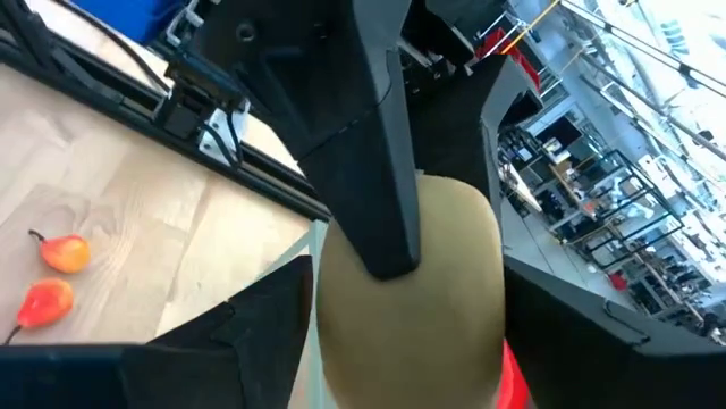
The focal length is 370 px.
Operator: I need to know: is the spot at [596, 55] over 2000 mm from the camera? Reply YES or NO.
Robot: YES
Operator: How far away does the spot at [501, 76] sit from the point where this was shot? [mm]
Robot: Estimated at 146 mm.
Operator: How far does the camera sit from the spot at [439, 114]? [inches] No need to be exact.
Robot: 6 in from the camera.
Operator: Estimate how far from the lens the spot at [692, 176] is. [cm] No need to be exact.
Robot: Maybe 459 cm.
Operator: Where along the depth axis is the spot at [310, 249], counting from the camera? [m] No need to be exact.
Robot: It's roughly 0.34 m from the lens.
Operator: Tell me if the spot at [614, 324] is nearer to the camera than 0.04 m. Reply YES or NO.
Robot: NO
